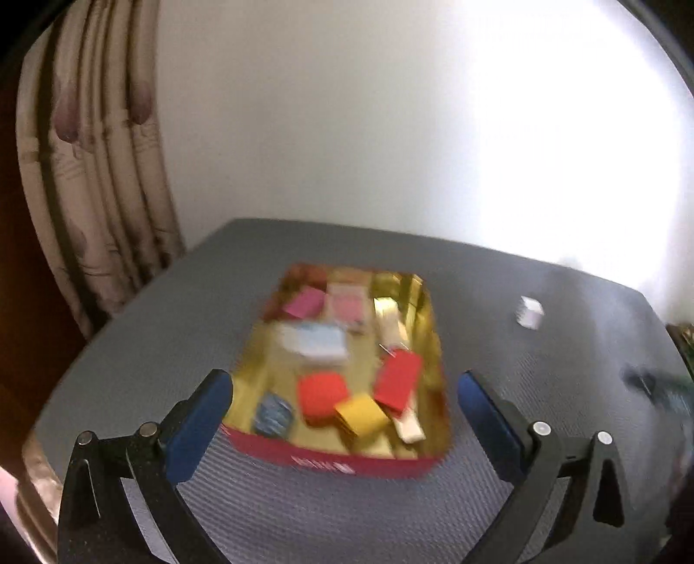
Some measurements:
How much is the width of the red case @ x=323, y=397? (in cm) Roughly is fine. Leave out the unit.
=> 5
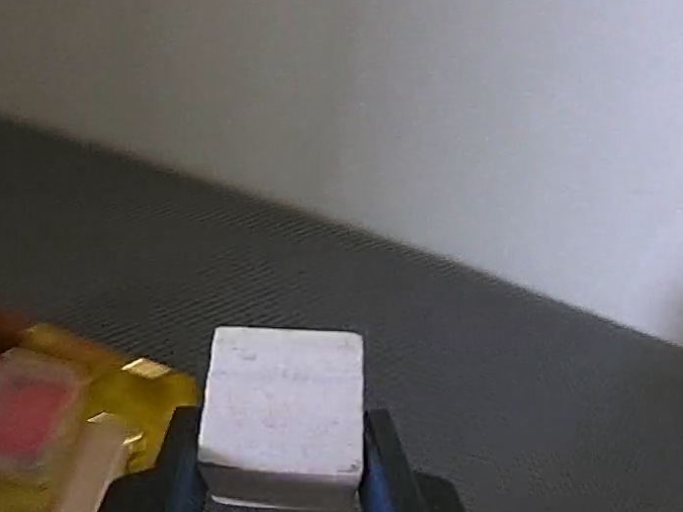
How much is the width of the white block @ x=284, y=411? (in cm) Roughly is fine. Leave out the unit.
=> 3
